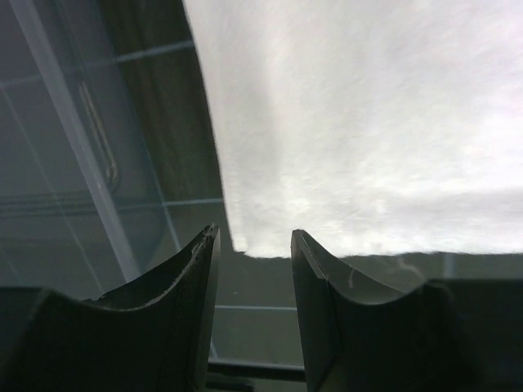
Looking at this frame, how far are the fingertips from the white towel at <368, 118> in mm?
84 millimetres.

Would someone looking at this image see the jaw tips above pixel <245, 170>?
No.

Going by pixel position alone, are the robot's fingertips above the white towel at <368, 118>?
No.

